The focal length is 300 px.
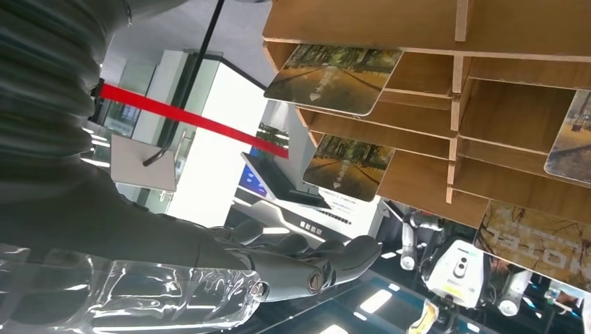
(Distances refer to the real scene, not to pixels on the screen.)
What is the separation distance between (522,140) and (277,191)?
105.3 centimetres

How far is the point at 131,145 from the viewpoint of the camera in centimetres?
122.4

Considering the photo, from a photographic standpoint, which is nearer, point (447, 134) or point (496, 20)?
point (496, 20)

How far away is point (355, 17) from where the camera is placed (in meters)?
0.134

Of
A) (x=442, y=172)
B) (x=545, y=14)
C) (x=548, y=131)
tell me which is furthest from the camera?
(x=442, y=172)

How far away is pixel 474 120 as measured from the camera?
142 mm

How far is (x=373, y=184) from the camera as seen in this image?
17.8cm

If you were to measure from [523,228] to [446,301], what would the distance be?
197.0 centimetres

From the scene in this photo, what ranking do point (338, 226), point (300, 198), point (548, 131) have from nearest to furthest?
1. point (548, 131)
2. point (300, 198)
3. point (338, 226)

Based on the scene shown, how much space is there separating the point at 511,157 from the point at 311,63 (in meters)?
0.112

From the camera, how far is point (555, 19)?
96 mm

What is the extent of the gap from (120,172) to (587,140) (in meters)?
1.305

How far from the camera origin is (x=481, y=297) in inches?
66.91

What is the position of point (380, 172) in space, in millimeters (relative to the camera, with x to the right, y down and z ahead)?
(51, 1, 180)

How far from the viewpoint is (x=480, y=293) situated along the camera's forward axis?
66.13 inches

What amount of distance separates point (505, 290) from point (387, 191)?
6.553 feet

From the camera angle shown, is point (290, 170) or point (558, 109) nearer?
point (558, 109)

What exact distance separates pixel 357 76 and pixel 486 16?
0.049 meters

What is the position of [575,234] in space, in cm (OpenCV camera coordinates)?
(14.3, 3.3, 15.2)

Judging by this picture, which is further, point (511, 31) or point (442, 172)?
point (442, 172)

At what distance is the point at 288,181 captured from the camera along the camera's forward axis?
1.315m

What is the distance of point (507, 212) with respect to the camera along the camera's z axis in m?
0.166

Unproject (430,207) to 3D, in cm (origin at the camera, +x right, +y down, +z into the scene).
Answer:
(9.5, 2.6, 20.9)
